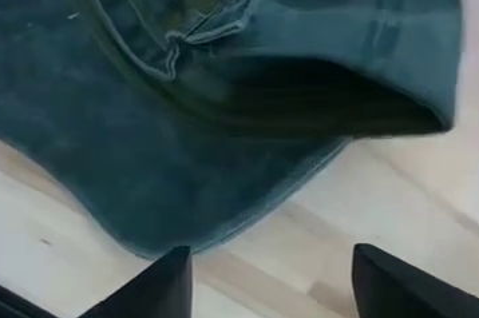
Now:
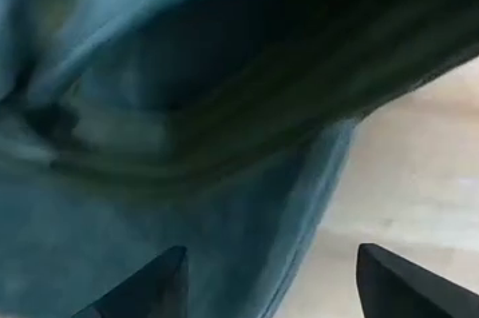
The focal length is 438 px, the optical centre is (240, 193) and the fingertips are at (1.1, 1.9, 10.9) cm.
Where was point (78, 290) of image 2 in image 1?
[111, 167]
